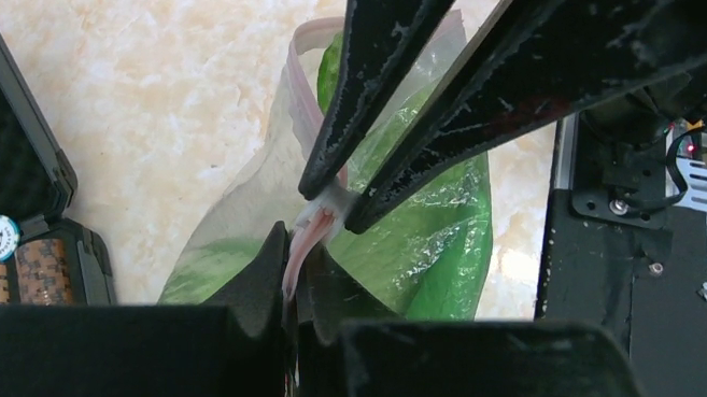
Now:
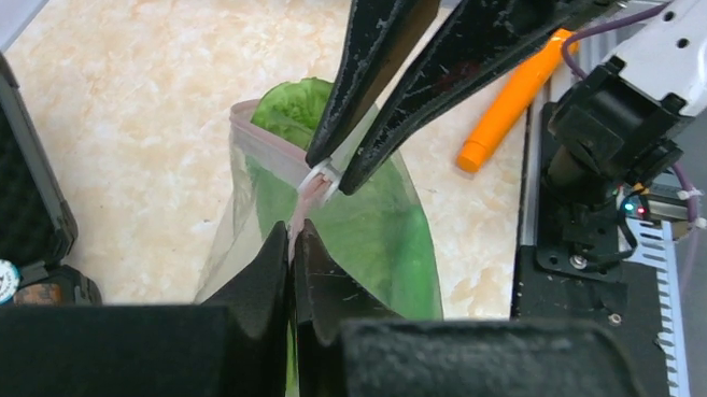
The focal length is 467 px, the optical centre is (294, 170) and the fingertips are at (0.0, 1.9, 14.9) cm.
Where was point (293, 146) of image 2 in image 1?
[317, 108]
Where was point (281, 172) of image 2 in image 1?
[301, 130]
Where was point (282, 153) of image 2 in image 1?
[307, 112]
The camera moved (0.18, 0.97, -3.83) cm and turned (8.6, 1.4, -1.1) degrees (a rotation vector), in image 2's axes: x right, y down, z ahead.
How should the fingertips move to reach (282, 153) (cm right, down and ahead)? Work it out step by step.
Same point in image 1: (307, 112)
Lens distortion: small
Corrected for the turn = (307, 112) rotated by (-8.6, -1.4, 1.1) degrees = (296, 183)
Disparity in y = 183 - 153 = 30 px
Pixels from centre = 183 - 170 = 13 px
Depth = (focal length * move down - pixels from centre * move ahead) / disparity = (467 * 0.97 - 13 * (-3.83)) / 30 = (452.99 - (-49.79)) / 30 = 502.78 / 30 = 16.8 cm
Right of the camera = (x - centre x) * depth / focal length = (282 - 294) * 16.8 / 467 = -0.4 cm
Down from the camera = (y - centre y) * depth / focal length = (153 - 170) * 16.8 / 467 = -0.6 cm
From the fingertips = (right, down, depth) - fingertips = (-0.4, -0.6, 16.8) - (0.0, 1.9, 14.9) = (-0.4, -2.5, 1.9) cm
Between the fingers? no
